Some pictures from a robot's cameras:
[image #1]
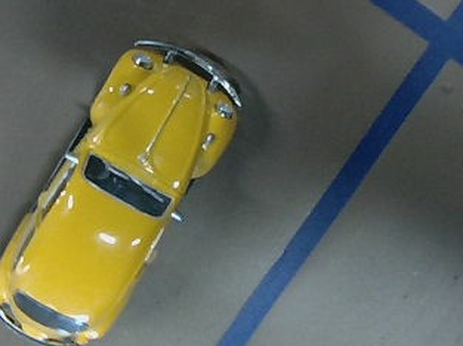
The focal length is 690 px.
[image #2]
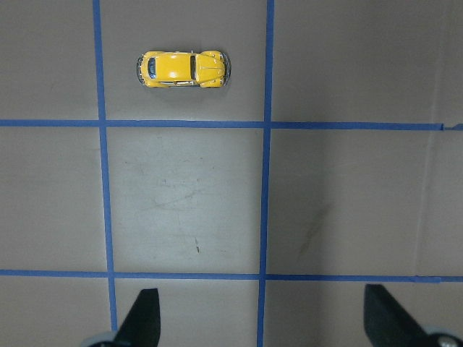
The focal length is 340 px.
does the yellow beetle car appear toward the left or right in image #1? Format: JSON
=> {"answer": "left"}
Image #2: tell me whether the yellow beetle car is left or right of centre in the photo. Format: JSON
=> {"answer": "left"}
